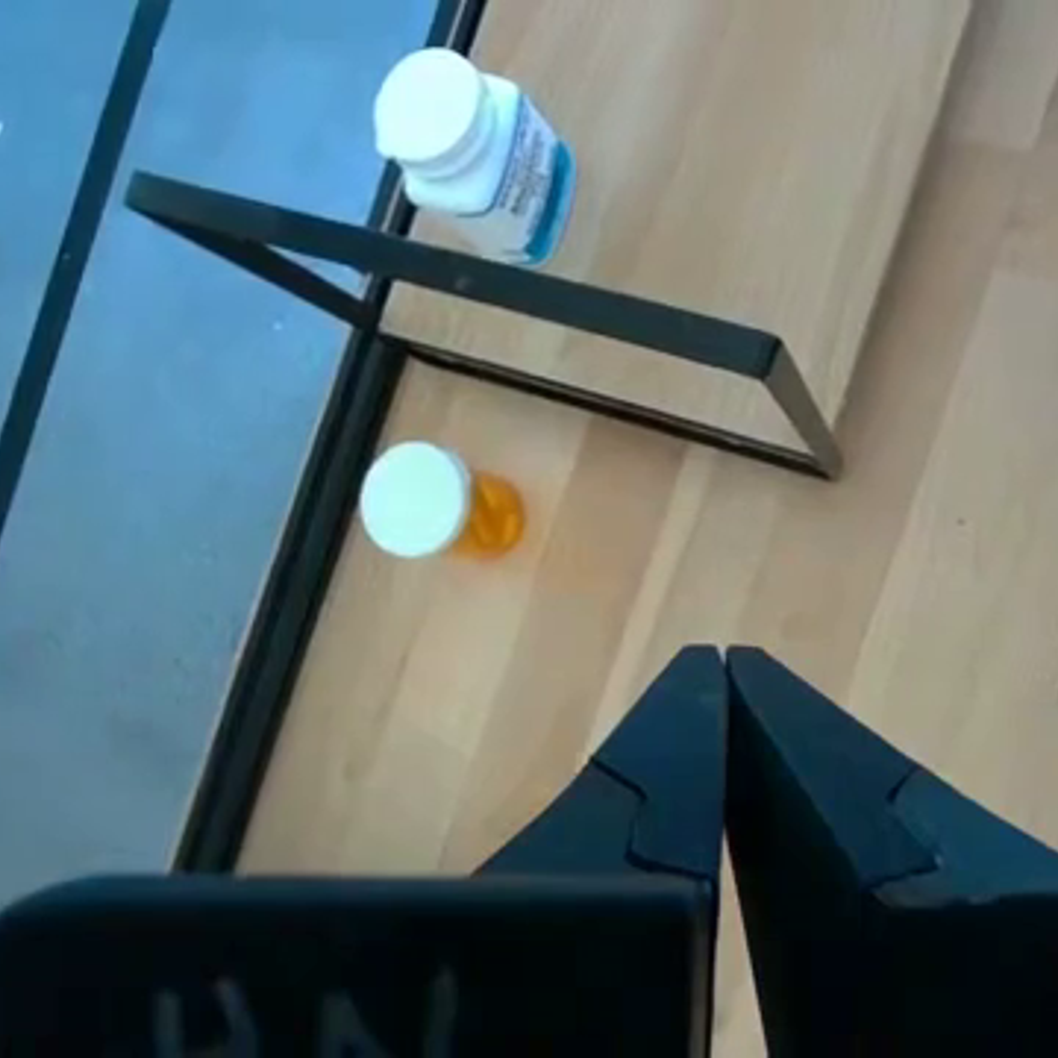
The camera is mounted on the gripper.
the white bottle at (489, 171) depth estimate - 32.0 centimeters
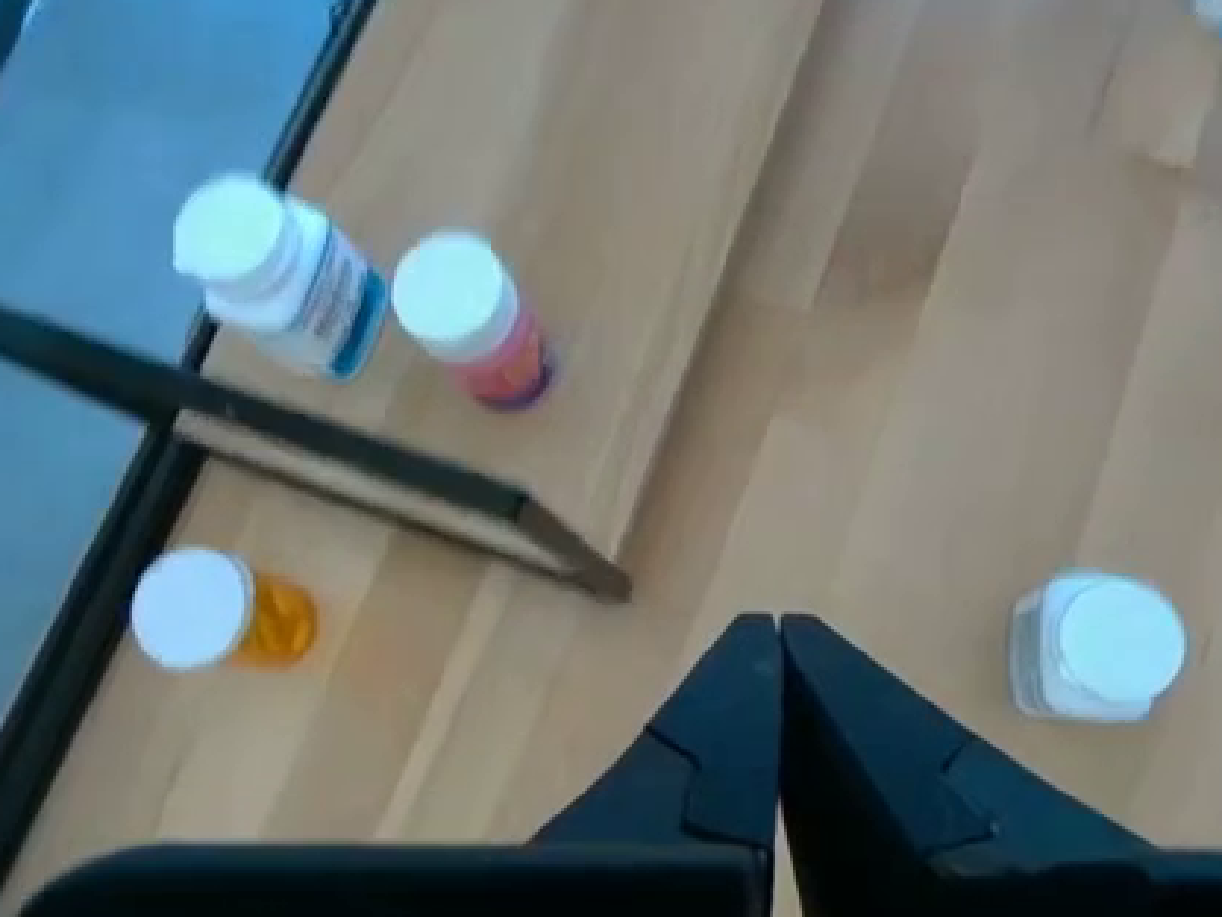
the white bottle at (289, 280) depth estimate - 32.8 centimeters
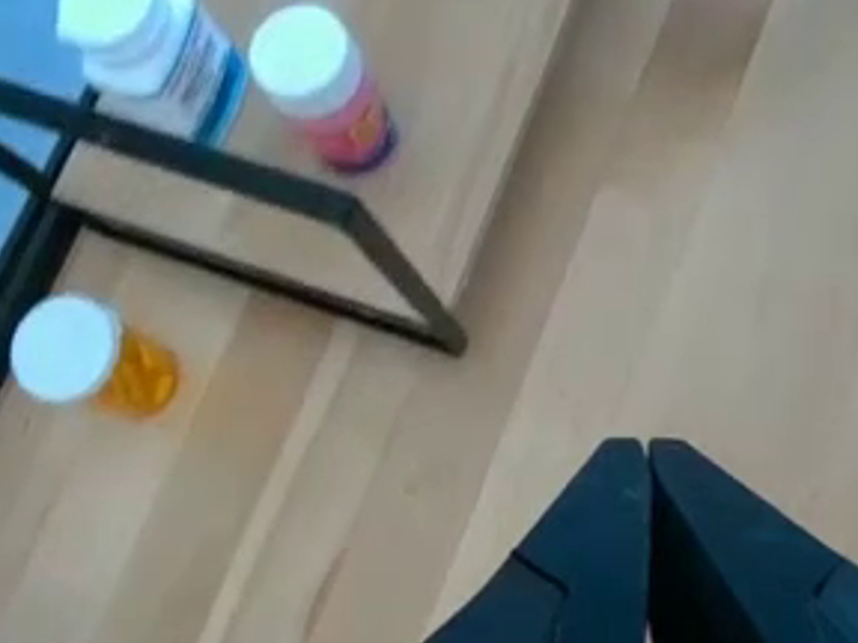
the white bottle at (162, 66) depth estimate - 37.9 centimeters
